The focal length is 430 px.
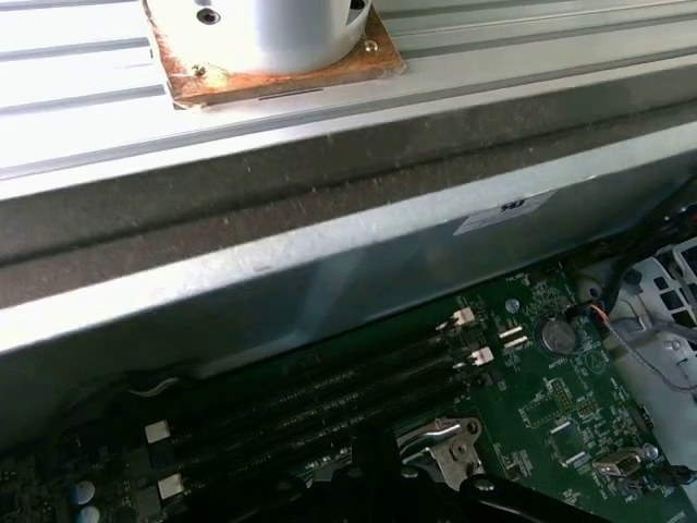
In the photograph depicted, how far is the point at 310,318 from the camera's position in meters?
0.172

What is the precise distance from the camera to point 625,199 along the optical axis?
0.174 meters

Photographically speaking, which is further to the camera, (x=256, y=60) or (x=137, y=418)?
(x=256, y=60)

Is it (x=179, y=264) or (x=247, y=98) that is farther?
(x=247, y=98)

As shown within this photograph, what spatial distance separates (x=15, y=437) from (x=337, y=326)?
127 mm

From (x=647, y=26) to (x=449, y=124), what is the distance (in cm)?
43.6

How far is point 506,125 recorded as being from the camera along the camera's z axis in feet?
0.243

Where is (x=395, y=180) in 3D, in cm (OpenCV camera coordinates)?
(0.7, -1.3, 6.7)

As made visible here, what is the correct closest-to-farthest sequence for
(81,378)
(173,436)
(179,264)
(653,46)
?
(179,264) → (81,378) → (173,436) → (653,46)

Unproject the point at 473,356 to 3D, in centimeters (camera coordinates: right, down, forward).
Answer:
(5.9, 4.3, 20.2)

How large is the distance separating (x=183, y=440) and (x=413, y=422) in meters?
0.101

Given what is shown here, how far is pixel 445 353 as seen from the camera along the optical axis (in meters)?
0.212

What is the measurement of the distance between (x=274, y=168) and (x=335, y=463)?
0.519 ft

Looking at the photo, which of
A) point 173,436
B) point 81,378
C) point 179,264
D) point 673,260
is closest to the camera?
point 179,264

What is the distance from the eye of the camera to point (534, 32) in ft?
1.138

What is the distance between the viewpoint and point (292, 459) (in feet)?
0.604

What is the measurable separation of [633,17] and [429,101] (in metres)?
0.238

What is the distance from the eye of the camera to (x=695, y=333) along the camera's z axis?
251 mm

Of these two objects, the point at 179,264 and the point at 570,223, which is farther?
the point at 570,223

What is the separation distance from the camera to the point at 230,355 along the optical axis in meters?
0.186

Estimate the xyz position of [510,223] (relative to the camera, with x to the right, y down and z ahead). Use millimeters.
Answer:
(52, -14, 139)

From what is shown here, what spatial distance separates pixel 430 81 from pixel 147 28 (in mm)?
189

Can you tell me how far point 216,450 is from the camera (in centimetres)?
17.8
